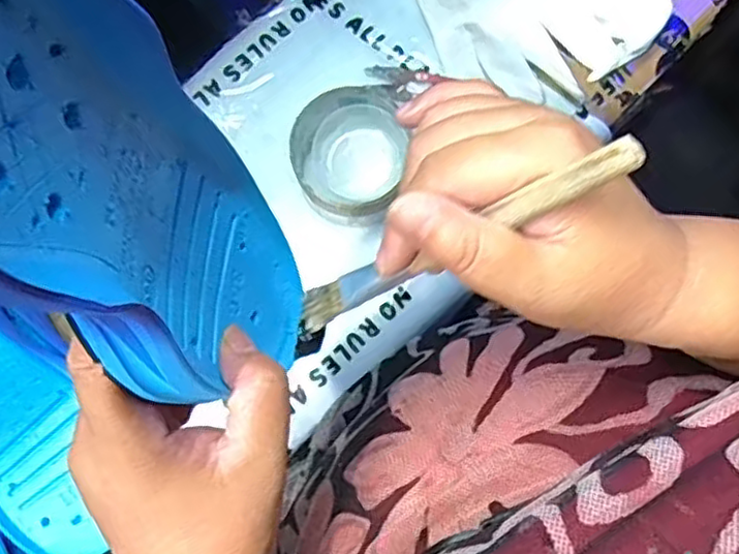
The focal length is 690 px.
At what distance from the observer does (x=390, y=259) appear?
0.821 feet

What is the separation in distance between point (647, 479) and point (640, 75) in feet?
1.26

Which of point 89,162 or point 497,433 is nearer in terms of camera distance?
point 89,162

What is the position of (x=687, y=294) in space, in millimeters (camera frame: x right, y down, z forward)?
(118, 6, 254)

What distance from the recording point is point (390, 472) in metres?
0.33

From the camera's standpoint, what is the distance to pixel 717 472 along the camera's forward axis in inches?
8.13

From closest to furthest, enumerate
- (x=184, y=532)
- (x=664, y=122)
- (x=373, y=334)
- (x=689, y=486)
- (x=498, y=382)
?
(x=689, y=486)
(x=184, y=532)
(x=498, y=382)
(x=373, y=334)
(x=664, y=122)

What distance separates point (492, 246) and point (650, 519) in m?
0.10

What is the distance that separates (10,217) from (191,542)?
0.468 feet

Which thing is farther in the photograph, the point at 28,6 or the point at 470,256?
the point at 470,256

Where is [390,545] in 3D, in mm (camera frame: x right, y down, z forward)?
(9, 116, 300)

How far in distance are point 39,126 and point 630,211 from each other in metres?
0.19

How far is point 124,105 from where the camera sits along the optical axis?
0.19 metres

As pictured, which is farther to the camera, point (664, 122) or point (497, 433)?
point (664, 122)

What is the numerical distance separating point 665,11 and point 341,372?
352 millimetres

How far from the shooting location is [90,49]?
0.560 ft

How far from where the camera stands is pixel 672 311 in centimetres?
25.6

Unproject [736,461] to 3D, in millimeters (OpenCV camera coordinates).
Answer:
(112, 56, 207)

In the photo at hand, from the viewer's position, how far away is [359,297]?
0.932 feet

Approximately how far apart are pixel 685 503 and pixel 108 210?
0.19 meters

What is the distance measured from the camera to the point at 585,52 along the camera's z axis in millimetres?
511

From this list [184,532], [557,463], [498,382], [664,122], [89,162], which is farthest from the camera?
[664,122]

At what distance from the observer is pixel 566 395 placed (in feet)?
1.02
